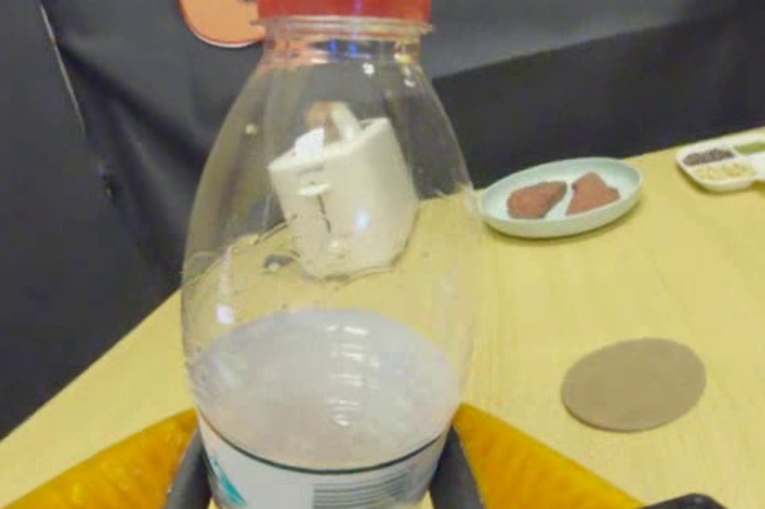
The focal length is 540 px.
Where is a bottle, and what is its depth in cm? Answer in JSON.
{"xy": [333, 244], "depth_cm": 8.6}
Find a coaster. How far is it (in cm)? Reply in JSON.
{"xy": [633, 384], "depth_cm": 27.2}
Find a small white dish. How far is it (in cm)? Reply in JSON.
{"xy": [559, 224], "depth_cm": 48.1}
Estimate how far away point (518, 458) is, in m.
0.102
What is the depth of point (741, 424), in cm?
20.1
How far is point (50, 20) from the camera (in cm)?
87.1
